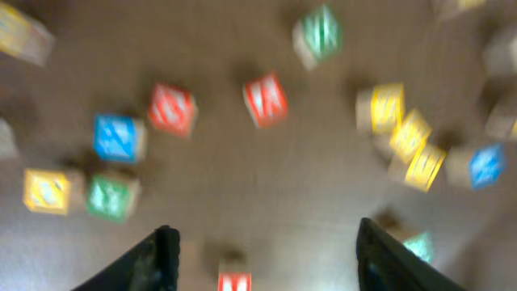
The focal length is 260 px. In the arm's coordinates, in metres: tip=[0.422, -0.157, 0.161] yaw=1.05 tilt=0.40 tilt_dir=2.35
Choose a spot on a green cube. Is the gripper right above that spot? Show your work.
Green cube: pixel (115, 187)
Spot straight below the gripper: (238, 167)
Error right in the image: about -0.106 m
Error up in the image: about -0.011 m
Image right, in the arm's axes = (cos(yaw), sin(yaw)) = (cos(1.05), sin(1.05)) = (0.498, 0.867)
Image up, in the arm's axes = (-sin(yaw), cos(yaw)) = (-0.867, 0.498)
Move = error right * image right + error up * image up = -0.106 * (0.498, 0.867) + (-0.011) * (-0.867, 0.498) = (-0.043, -0.097) m
Target = tip + move = (0.422, -0.157) + (-0.043, -0.097) = (0.379, -0.254) m
Distance to move = sqrt((-0.043)^2 + (-0.097)^2) = 0.106 m
Lined up (within 0.02 m)? 0.106 >= 0.02, so no
